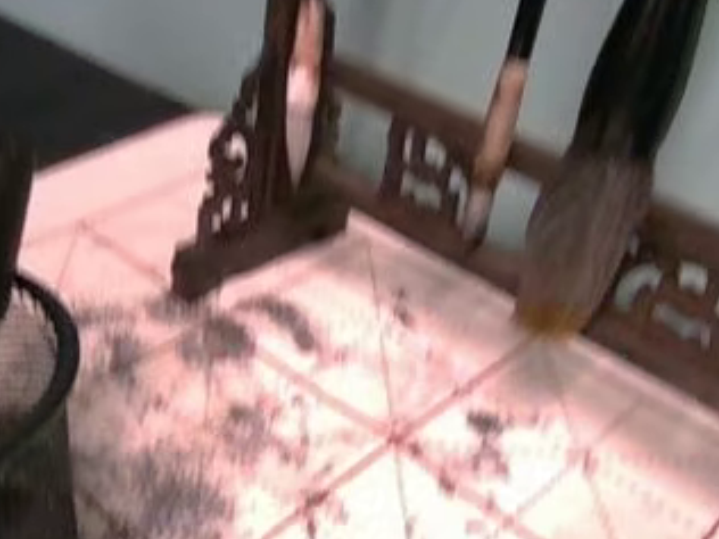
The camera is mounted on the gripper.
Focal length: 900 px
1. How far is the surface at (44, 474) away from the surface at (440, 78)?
0.313 metres
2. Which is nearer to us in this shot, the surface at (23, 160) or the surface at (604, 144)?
the surface at (23, 160)
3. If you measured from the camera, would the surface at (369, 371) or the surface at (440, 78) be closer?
the surface at (369, 371)
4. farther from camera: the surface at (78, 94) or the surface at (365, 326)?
the surface at (78, 94)
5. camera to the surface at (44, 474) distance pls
0.214 metres
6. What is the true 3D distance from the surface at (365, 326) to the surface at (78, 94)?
0.282 metres
